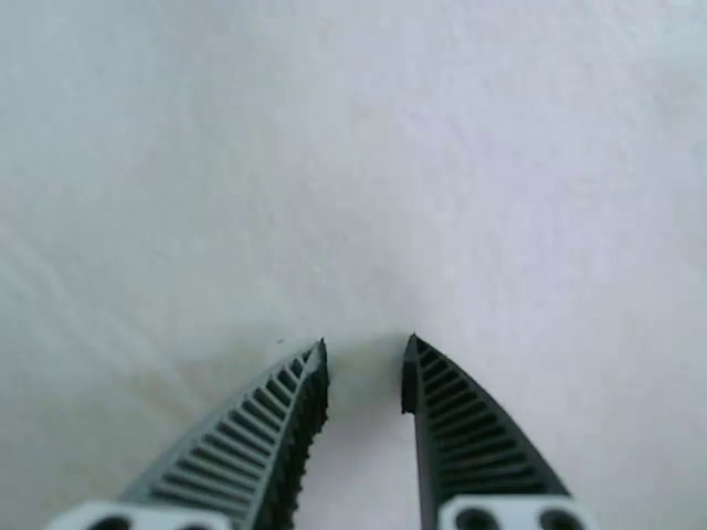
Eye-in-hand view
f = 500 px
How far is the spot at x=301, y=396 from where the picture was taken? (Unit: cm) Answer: I'd say 10.7 cm.
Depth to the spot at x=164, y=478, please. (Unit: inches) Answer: Roughly 3.3 in.
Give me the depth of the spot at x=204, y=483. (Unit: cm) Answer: 8.3 cm or so.
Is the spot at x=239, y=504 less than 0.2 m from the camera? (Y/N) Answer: Y
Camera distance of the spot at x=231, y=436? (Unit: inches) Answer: Roughly 3.8 in.
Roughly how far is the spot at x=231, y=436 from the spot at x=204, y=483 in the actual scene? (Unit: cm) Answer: About 1.3 cm.
